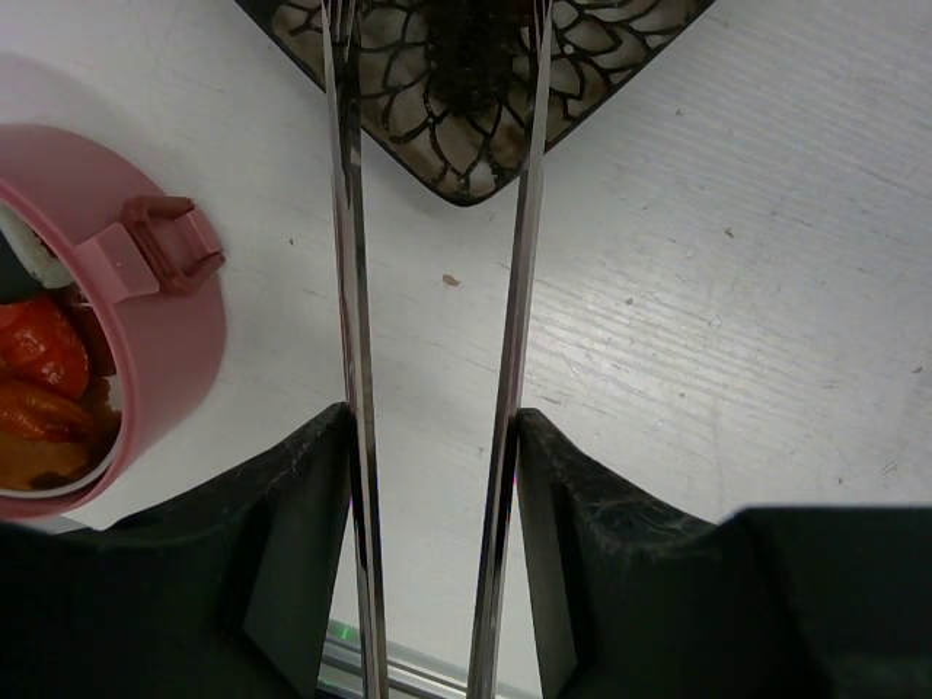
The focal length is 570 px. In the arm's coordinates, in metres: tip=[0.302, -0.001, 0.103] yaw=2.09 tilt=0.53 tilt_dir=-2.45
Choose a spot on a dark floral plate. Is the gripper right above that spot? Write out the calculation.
Dark floral plate: at (424, 123)
Where the gripper would land: (466, 314)
Offset right in the image ≈ -0.013 m
Offset up in the image ≈ 0.073 m
Image right, in the arm's axes = (cos(yaw), sin(yaw)) = (cos(2.09), sin(2.09)) = (-0.496, 0.868)
Image up, in the arm's axes = (-sin(yaw), cos(yaw)) = (-0.868, -0.496)
Move = offset right × image right + offset up × image up = -0.013 × (-0.496, 0.868) + 0.073 × (-0.868, -0.496) = (-0.057, -0.047) m
Target = tip + move = (0.302, -0.001) + (-0.057, -0.047) = (0.245, -0.048) m
Length of the move = √((-0.057)² + (-0.047)²) = 0.074 m
Lined up (within 0.02 m)? 0.074 ≥ 0.02, so no
